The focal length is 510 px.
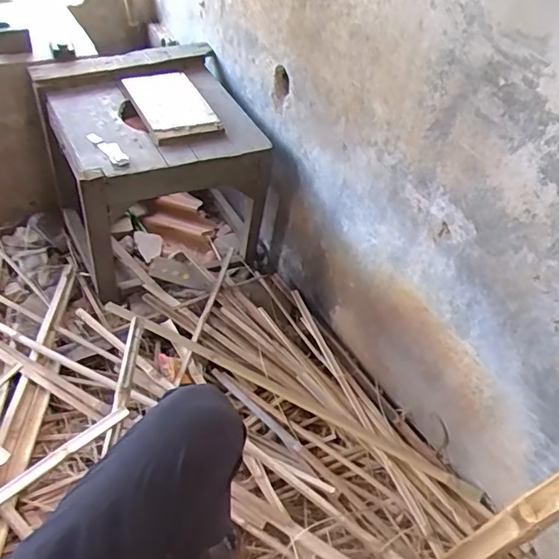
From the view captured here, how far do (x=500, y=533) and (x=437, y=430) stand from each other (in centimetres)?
40.9

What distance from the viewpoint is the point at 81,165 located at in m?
0.976

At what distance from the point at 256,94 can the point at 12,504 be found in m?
0.969

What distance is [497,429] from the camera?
0.905 metres

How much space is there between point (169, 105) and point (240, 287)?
17.78 inches

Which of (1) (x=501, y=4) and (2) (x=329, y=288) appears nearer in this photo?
(1) (x=501, y=4)

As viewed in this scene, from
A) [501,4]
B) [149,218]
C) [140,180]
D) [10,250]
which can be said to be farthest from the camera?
[149,218]

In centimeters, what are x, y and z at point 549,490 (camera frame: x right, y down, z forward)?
(31.2, 24.4, 59.4)

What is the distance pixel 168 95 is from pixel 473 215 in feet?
2.304

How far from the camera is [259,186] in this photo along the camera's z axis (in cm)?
118.7

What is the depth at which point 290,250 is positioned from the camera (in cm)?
130.9

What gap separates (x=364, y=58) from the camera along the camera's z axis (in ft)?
2.878

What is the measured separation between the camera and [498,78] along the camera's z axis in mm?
674

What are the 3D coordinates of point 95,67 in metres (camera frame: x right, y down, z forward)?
(-0.404, -0.466, 1.131)

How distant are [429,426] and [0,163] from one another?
1.123 metres

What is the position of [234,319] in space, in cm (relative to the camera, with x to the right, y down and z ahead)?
(-10.8, 9.6, 122.6)

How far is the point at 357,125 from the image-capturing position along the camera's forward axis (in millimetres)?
938

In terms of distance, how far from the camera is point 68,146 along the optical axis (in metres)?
1.032

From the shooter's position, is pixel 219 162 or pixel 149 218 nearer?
pixel 219 162

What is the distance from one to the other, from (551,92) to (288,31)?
0.581 meters

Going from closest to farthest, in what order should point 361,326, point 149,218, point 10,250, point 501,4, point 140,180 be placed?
point 501,4, point 140,180, point 361,326, point 10,250, point 149,218

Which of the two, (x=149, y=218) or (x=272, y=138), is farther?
(x=149, y=218)

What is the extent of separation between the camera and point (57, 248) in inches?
51.74
